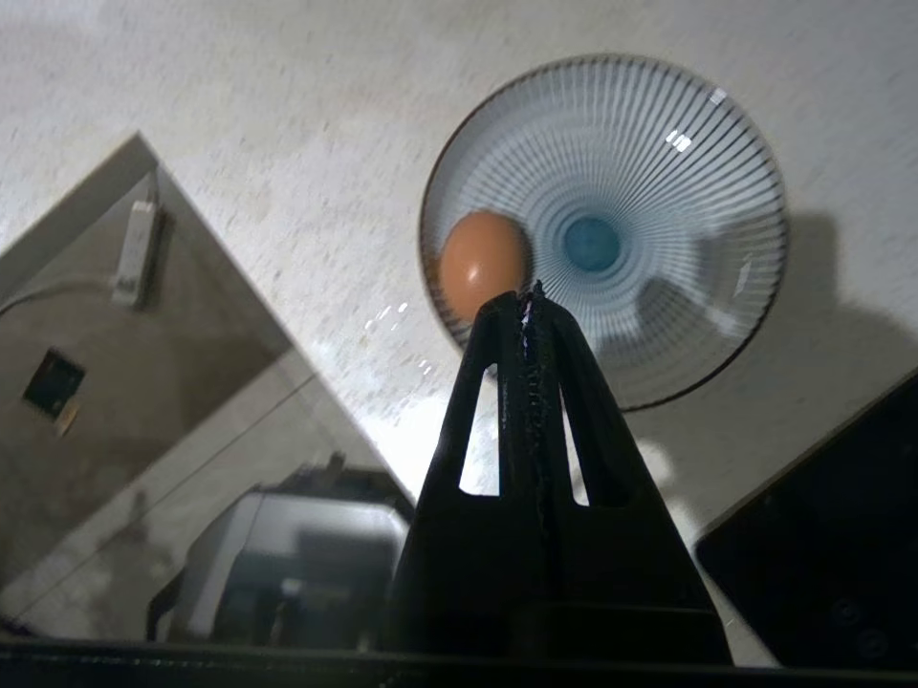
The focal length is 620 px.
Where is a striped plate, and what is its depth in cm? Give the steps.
Pixel: (689, 173)
Edges: (440, 155), (778, 288)
Apparent size = √((778 - 440)² + (288 - 155)²) = 363 px
True size ≈ 18.3 cm
Distance = focal length · true size / apparent size = 620 · 18.3 / 363 = 31.3 cm
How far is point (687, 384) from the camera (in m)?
0.304
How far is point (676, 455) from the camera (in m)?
0.331
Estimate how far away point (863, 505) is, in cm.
30.2
